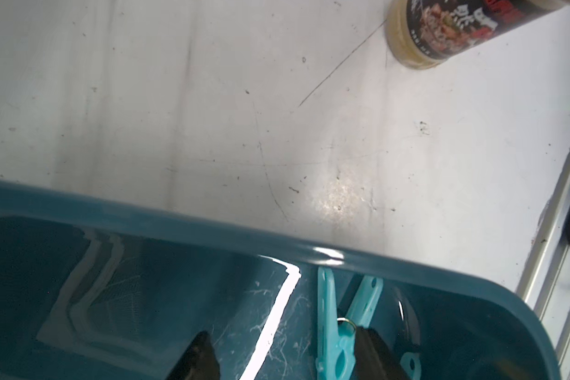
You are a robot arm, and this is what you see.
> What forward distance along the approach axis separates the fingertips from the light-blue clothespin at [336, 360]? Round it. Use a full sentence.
Along where the gripper points, the separation between its tips and the light-blue clothespin at [336, 360] is 3 cm.
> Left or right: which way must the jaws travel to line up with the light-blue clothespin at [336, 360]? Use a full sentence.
In the photo, the light-blue clothespin at [336, 360] is found to the right of the gripper.
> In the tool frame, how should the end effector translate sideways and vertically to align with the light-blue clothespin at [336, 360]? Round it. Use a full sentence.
The in-plane displacement from the gripper axis to the light-blue clothespin at [336, 360] amounts to 3 cm right and 5 cm down.
